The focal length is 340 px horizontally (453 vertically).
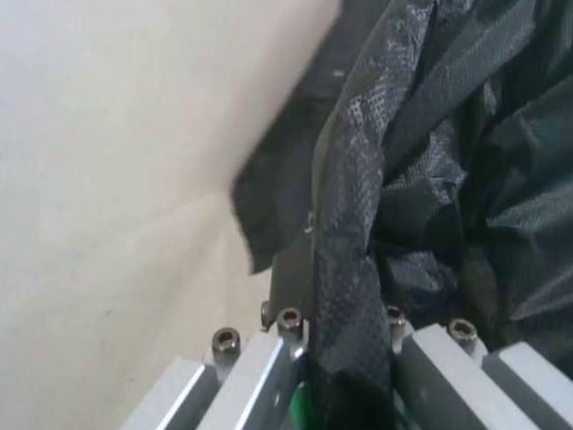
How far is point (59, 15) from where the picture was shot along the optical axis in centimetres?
27.7

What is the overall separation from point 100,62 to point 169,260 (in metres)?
0.18

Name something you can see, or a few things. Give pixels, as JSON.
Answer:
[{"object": "trash bag", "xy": [353, 190]}]

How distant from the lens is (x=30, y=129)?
30.3 centimetres

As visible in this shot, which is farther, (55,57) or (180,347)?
(180,347)

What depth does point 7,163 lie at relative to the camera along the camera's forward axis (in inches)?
12.14

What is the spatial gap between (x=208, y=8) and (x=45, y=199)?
210 mm

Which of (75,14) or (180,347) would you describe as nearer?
(75,14)

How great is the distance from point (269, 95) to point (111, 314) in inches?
10.59

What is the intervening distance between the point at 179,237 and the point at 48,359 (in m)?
0.19

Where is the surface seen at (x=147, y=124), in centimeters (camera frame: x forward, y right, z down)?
(33.2, -13.6, -6.7)

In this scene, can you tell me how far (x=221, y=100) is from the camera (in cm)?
34.5

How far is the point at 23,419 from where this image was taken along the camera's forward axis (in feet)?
1.39

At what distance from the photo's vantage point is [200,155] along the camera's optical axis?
362 millimetres

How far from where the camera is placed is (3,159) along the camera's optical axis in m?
0.31

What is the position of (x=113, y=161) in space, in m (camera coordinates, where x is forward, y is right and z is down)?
(0.336, -0.171, -0.039)

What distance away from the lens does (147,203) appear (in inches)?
14.33
